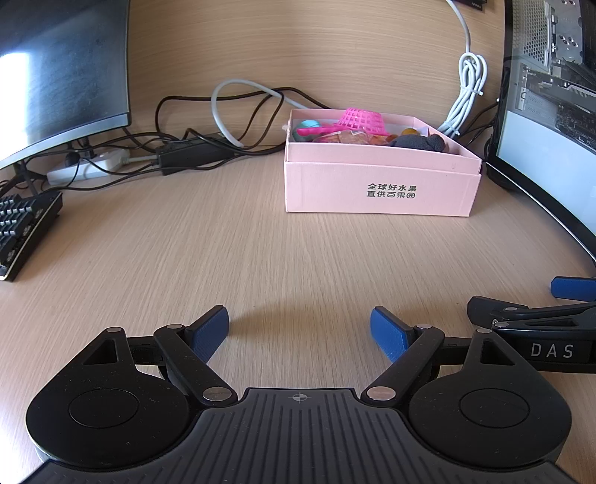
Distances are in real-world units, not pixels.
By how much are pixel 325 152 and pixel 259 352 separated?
0.170 meters

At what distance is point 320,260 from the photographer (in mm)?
213

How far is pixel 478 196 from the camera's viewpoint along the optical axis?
1.036ft

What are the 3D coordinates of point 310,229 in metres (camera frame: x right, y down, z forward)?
(0.011, -0.017, 0.246)

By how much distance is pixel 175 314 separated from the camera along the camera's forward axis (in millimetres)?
168

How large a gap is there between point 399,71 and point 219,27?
11.59 inches

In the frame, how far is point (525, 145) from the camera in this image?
0.933 feet

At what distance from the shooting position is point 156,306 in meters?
0.172

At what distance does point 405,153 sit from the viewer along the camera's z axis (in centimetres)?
22.7

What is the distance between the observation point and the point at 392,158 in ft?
0.752

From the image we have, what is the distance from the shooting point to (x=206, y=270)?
0.666 feet

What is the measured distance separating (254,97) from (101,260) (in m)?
0.327

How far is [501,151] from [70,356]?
575 mm

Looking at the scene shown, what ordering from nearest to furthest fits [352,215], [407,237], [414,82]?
1. [407,237]
2. [352,215]
3. [414,82]

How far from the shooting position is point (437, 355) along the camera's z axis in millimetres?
84

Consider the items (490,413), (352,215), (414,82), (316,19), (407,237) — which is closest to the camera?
(490,413)

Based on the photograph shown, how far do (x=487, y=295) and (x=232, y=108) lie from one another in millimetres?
424

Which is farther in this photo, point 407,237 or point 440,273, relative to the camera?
point 407,237

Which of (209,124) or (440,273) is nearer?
(440,273)

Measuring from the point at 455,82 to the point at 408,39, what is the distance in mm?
114

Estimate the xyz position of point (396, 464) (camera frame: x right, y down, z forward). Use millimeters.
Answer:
(18, 40, 38)

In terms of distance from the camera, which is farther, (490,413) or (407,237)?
(407,237)

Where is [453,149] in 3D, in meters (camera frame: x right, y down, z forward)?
(0.178, -0.114, 0.267)
